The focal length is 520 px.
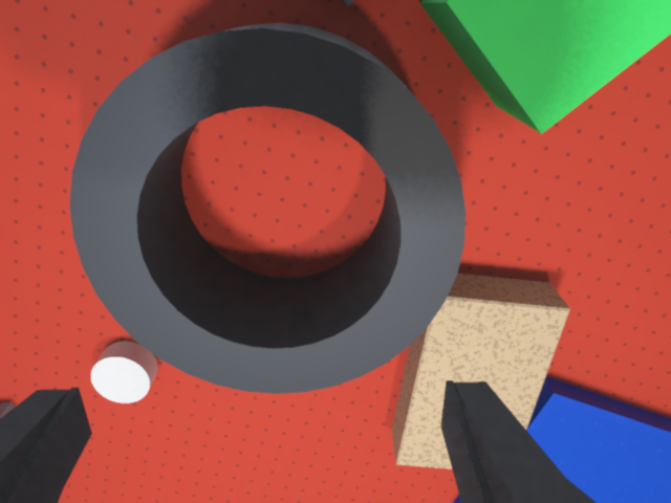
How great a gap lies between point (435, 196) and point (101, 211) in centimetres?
9.4

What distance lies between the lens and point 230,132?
18.4 centimetres

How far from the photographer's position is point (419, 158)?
5.48 inches

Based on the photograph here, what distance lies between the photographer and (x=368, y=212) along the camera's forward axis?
197 mm

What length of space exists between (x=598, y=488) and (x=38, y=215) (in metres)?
0.285

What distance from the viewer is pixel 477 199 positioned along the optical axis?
195 millimetres

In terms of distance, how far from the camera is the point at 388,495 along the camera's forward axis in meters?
0.263

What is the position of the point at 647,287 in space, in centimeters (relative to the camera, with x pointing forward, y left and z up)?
(21.2, -12.8, -1.5)

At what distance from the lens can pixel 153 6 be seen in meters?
0.166

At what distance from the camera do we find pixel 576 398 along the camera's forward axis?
0.733 ft

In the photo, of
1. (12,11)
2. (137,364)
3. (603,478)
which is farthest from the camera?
(603,478)

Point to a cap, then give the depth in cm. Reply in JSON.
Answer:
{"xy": [124, 372], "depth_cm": 21.5}

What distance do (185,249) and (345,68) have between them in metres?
0.089

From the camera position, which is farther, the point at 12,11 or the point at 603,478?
the point at 603,478

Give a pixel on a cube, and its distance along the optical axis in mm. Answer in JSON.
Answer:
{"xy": [548, 47], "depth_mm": 131}

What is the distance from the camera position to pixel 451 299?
0.189m

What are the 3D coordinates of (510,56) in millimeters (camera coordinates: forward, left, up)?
(132, -45, 50)

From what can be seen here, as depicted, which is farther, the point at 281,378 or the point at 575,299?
the point at 575,299

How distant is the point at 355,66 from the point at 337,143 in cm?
5.7

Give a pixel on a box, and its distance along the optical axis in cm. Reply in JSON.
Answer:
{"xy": [477, 347], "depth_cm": 19.8}
